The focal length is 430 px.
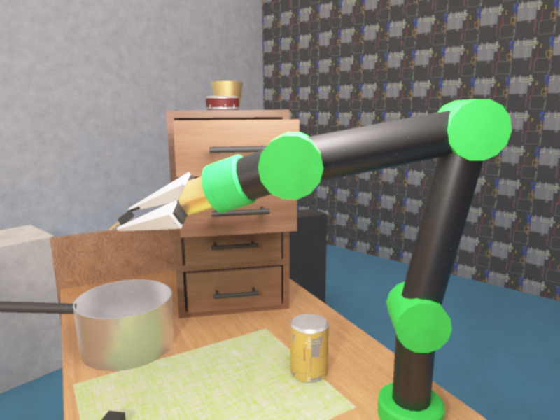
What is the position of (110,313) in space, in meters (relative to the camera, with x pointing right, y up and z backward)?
(-0.399, -0.244, -1.022)

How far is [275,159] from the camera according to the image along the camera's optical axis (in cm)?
54.4

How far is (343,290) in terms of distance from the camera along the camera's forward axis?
2.877m

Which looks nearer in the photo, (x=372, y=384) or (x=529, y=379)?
(x=372, y=384)

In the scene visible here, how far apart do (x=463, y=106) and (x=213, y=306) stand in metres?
0.755

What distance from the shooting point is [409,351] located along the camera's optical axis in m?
0.678

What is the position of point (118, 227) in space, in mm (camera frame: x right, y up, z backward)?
(-250, -28, -674)

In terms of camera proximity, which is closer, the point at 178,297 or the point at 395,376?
the point at 395,376

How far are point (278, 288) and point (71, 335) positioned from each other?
1.634 ft

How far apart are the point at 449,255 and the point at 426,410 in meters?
0.263

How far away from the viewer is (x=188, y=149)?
2.637 feet

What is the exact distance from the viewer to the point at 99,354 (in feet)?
2.827

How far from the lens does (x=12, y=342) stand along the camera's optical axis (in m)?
1.843

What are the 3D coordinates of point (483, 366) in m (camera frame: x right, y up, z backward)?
(0.943, -0.726, -2.017)

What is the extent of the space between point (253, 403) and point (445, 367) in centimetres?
152.9

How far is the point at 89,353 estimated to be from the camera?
872 millimetres

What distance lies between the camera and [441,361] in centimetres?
205.8

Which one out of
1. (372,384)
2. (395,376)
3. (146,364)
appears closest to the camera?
(395,376)

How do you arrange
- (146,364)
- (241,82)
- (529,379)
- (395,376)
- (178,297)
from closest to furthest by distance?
(395,376), (146,364), (178,297), (241,82), (529,379)

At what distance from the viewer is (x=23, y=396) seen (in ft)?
5.979

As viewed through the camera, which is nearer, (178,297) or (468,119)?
(468,119)

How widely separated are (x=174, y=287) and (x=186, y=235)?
0.474 metres

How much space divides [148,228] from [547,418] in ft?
5.847
